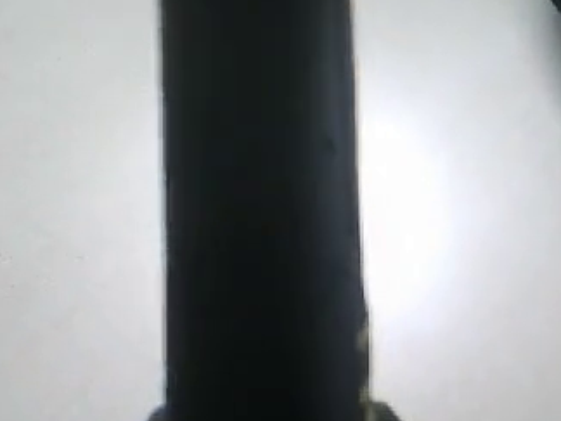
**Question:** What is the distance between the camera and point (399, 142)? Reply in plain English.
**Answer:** Close to 430 mm.

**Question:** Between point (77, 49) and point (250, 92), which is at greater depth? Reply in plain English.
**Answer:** Point (77, 49) is deeper.

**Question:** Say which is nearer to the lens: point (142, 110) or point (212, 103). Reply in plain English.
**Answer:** The nearer one is point (212, 103).

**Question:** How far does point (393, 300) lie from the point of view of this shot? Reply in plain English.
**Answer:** Somewhere near 368 mm.

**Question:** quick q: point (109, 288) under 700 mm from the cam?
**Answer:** yes

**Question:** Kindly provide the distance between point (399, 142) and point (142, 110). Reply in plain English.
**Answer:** It's about 154 mm.

